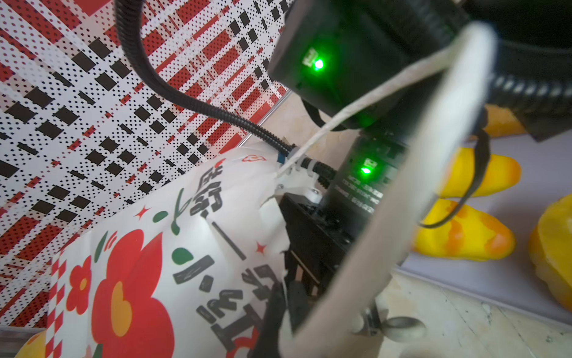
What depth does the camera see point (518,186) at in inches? 8
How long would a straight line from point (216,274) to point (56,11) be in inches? 17
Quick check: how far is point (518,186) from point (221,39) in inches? 21
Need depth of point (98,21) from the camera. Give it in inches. 13
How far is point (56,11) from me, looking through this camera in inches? 11
